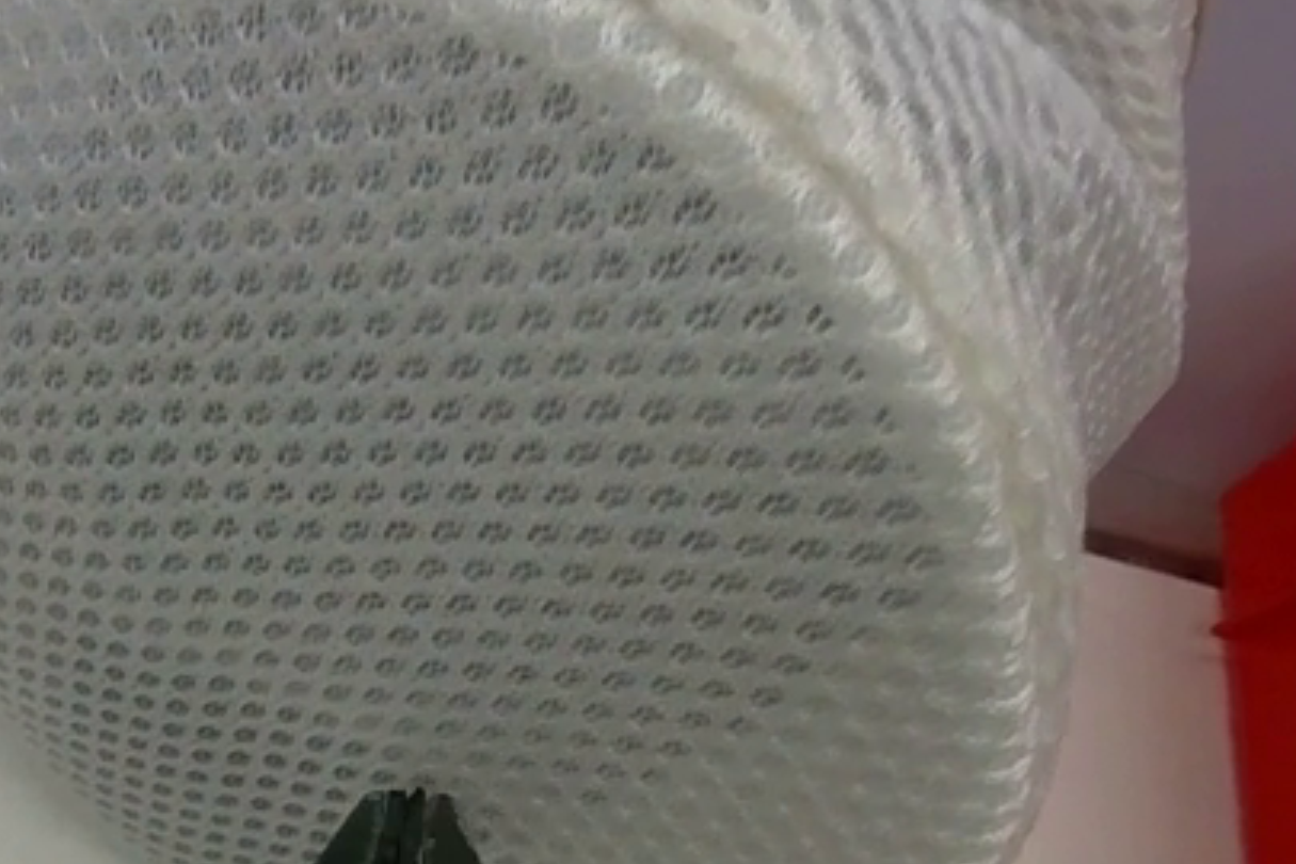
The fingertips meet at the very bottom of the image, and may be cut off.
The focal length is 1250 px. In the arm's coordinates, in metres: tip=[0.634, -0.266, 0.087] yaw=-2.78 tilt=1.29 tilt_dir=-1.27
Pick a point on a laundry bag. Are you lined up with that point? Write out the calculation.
Laundry bag: pixel (475, 417)
Going straight down, the gripper lands at: (425, 824)
Error right in the image ≈ -0.003 m
Error up in the image ≈ 0.025 m
Image right, in the arm's axes = (cos(yaw), sin(yaw)) = (cos(-2.78), sin(-2.78)) = (-0.935, -0.354)
Image up, in the arm's axes = (-sin(yaw), cos(yaw)) = (0.354, -0.935)
Move = error right · image right + error up · image up = -0.003 · (-0.935, -0.354) + 0.025 · (0.354, -0.935) = (0.012, -0.022) m
Goal = tip + move = (0.634, -0.266) + (0.012, -0.022) = (0.646, -0.288) m
Length of the move = √(0.012² + (-0.022)²) = 0.025 m
Lined up (within 0.02 m)? 0.025 ≥ 0.02, so no
